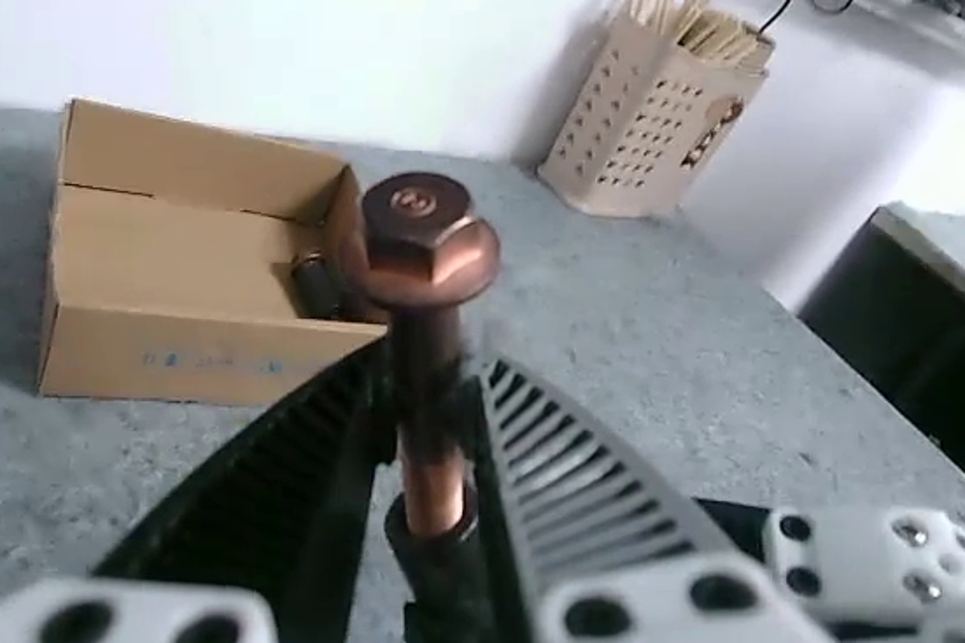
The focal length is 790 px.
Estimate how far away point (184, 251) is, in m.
0.410
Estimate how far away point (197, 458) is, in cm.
31.3
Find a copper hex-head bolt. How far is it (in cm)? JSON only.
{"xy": [428, 226], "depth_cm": 10.1}
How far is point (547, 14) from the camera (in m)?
0.591
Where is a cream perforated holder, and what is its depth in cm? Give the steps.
Pixel: (652, 130)
Opposite edges: (586, 81), (716, 147)
Size in pixels = √((716 − 586)² + (147 − 81)²) = 146 px
Actual size ≈ 12.4 cm
Depth = focal length × actual size / size in pixels = 790 × 12.4 / 146 = 67.1 cm
